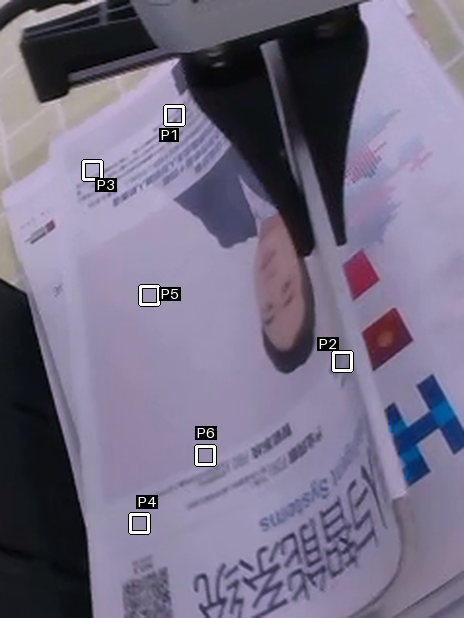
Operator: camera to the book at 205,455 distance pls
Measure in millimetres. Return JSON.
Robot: {"estimate_mm": 461}
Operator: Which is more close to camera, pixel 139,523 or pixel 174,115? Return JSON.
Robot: {"estimate": "pixel 139,523"}
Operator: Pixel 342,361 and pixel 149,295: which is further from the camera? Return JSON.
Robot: {"estimate": "pixel 149,295"}
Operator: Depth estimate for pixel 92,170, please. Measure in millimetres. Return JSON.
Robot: {"estimate_mm": 572}
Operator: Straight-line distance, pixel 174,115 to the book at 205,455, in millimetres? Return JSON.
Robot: {"estimate_mm": 174}
